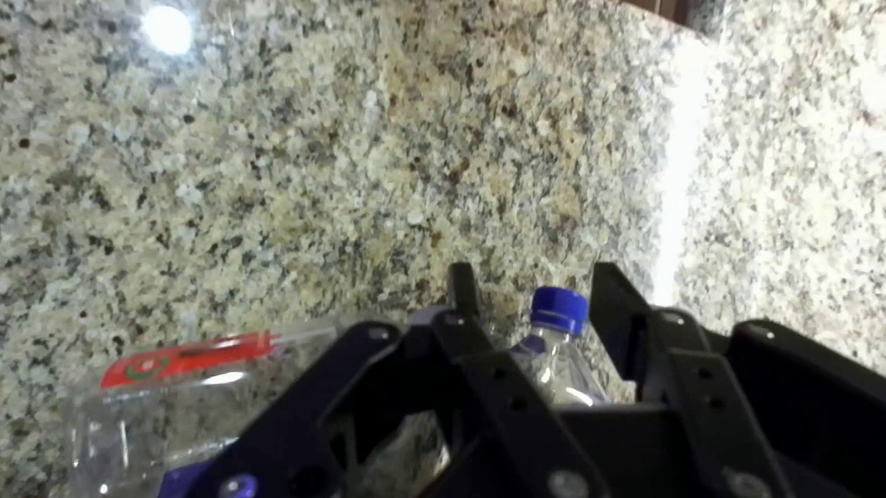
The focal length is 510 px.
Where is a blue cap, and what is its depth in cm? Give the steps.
Position in the image: (558, 313)
Edges: (555, 329), (564, 288)
Span in pixels = √((564 - 555)² + (329 - 288)²) = 42 px
Real span ≈ 2.2 cm
Depth = focal length × real span / span in pixels = 510 × 2.2 / 42 = 26.7 cm
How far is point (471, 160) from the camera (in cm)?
31.6
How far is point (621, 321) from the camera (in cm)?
14.2
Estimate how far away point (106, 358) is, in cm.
25.0
